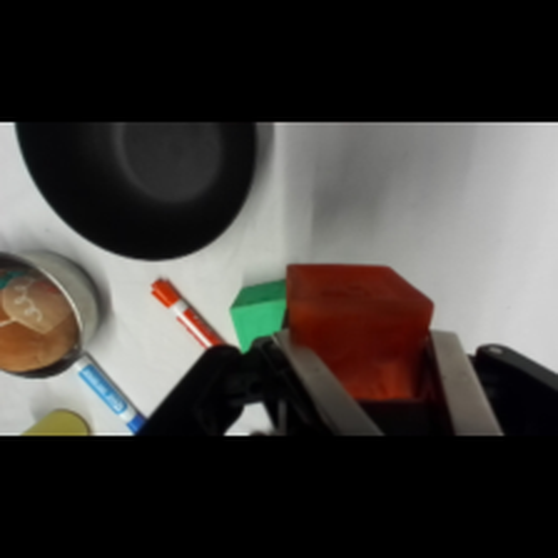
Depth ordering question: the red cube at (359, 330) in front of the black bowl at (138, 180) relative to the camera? yes
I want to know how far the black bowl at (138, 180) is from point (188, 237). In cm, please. My estimate is 8.3 centimetres.
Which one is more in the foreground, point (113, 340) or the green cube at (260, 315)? It's the green cube at (260, 315).
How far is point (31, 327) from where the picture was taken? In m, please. It's about 0.250 metres away.
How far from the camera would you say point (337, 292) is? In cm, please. Looks like 12.0 centimetres.
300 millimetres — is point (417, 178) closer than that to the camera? yes
